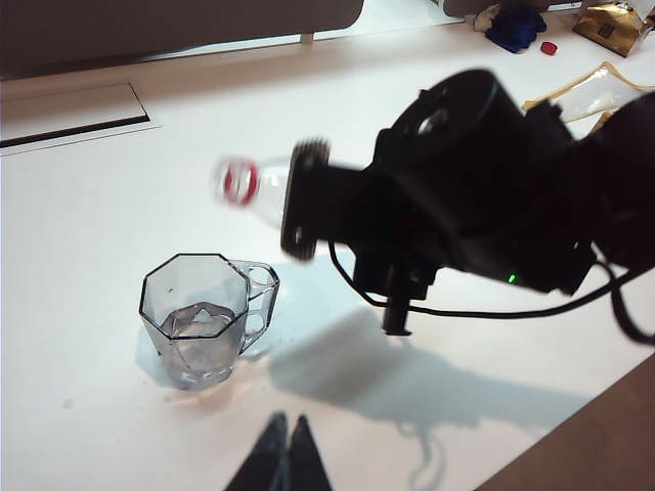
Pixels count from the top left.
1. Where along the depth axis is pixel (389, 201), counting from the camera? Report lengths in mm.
Looks like 295 mm.
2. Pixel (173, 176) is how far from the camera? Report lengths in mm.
I'd estimate 569 mm.
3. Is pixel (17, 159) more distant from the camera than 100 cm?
nope
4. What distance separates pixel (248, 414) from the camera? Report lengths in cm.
The camera is 40.3 cm from pixel (248, 414).
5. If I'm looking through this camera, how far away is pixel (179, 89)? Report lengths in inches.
Around 26.9 in.
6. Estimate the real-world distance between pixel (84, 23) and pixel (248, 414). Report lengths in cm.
Close to 54.8 cm.
